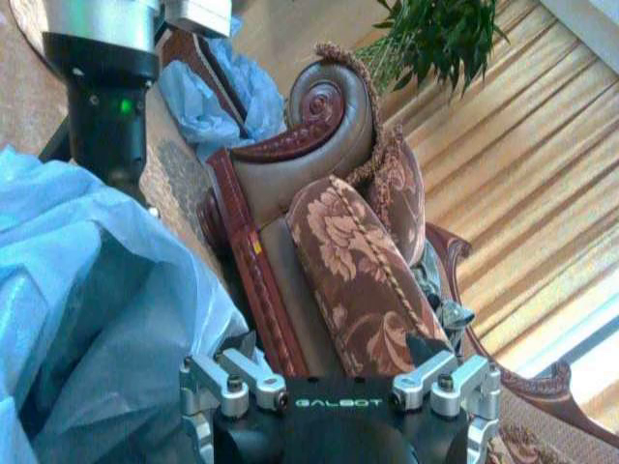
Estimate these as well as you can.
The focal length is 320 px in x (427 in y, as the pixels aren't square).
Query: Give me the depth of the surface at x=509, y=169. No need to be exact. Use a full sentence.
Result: By my estimate, the surface at x=509, y=169 is 2.2 metres from the camera.
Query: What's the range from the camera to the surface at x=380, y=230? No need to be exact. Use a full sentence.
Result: From where the picture was taken, the surface at x=380, y=230 is about 0.8 metres away.
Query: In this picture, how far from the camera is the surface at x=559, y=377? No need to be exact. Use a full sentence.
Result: From where the picture was taken, the surface at x=559, y=377 is about 1.4 metres away.
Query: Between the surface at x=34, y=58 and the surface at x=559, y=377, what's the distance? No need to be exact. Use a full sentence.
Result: Going straight from the surface at x=34, y=58 to the surface at x=559, y=377 covers 2.0 metres.
